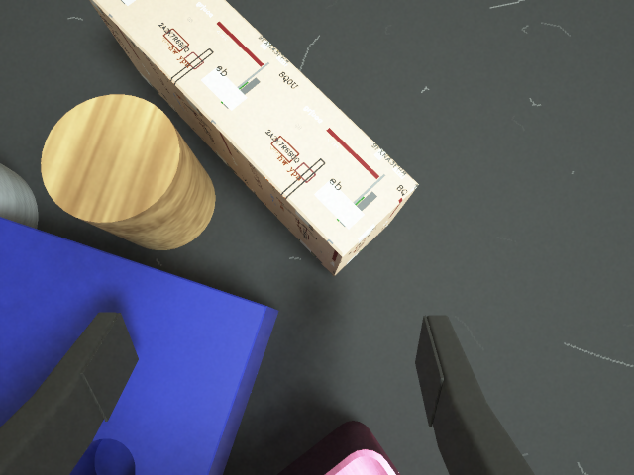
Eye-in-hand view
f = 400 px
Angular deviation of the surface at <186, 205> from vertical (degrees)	0
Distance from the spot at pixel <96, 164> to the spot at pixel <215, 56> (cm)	5.3
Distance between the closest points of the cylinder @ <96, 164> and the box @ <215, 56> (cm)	0.9
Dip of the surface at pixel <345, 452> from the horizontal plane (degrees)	89
